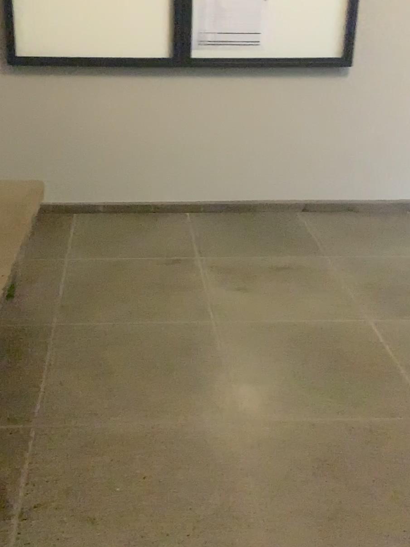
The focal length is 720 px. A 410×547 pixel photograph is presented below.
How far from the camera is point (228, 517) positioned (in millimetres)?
2077

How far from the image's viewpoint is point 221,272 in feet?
11.8

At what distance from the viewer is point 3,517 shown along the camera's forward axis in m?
2.03

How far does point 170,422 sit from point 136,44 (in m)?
2.33

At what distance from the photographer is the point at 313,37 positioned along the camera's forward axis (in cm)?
404

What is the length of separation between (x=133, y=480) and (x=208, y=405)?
466mm

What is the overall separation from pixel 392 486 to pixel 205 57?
8.62 ft

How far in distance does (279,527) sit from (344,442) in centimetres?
46

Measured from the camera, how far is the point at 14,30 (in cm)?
384

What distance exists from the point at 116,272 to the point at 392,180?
1895mm

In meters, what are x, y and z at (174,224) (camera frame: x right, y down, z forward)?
(-0.18, -0.28, 4.16)

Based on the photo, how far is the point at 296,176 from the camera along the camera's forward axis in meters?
4.39

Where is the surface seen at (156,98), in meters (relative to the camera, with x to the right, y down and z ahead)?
(-0.27, -1.00, 4.08)

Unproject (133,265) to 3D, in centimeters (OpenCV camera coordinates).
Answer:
(-36, -4, 363)

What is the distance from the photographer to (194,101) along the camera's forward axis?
4113 millimetres

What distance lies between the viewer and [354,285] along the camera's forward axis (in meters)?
3.49

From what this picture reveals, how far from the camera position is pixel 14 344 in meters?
2.88
